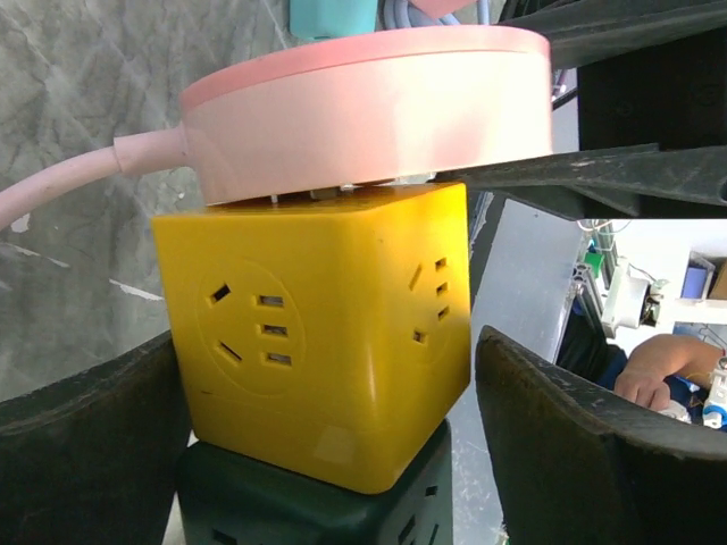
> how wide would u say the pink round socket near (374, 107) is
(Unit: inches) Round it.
1 in
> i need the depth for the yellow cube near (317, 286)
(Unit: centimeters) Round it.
9 cm
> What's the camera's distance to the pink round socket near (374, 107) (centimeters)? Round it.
10 cm
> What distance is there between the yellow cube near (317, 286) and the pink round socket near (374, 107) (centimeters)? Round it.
4 cm
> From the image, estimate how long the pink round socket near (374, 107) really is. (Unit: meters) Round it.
0.09 m
